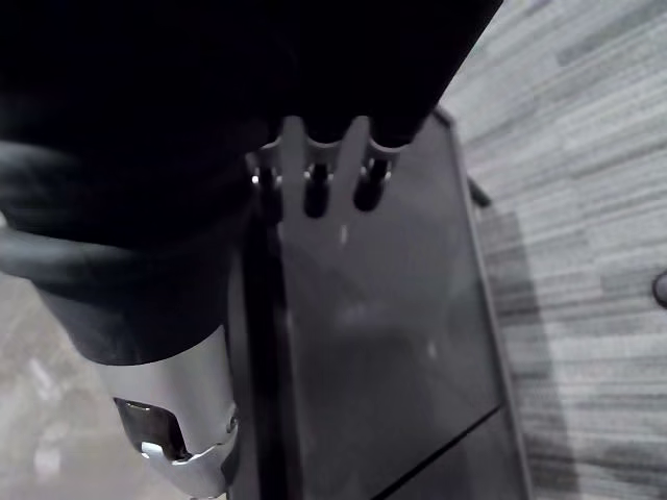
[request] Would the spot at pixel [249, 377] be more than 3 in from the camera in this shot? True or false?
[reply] True.
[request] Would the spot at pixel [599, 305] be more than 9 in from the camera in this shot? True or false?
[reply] True.
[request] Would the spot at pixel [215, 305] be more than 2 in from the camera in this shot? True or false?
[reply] True.
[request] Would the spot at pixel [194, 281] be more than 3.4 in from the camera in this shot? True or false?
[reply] False.
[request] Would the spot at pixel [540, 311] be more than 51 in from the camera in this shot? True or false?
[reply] False.
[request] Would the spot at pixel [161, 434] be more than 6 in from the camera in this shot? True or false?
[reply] False.
